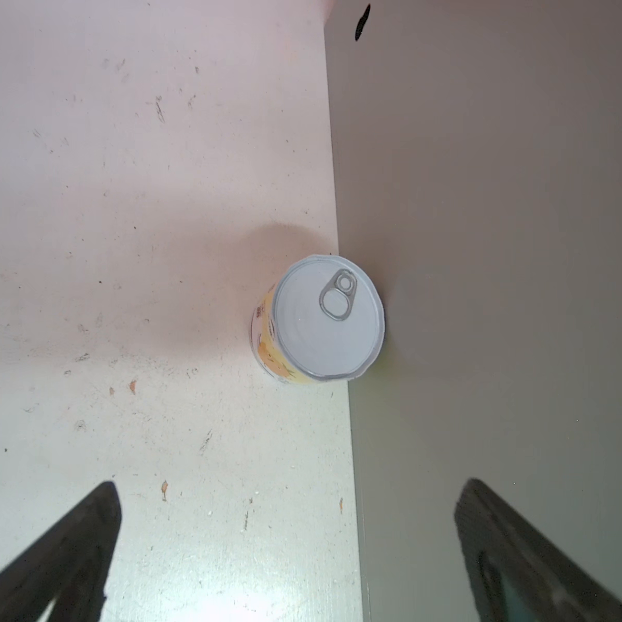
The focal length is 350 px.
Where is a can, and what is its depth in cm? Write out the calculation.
Pixel: (316, 325)
Endpoints: (317, 255), (317, 383)
Size in the image = 383 - 255 = 128 px
Real size ≈ 7.3 cm
Depth = focal length × real size / size in the image = 350 × 7.3 / 128 = 20.0 cm
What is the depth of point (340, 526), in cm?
24.5
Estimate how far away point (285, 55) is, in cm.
32.7
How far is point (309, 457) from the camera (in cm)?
24.9
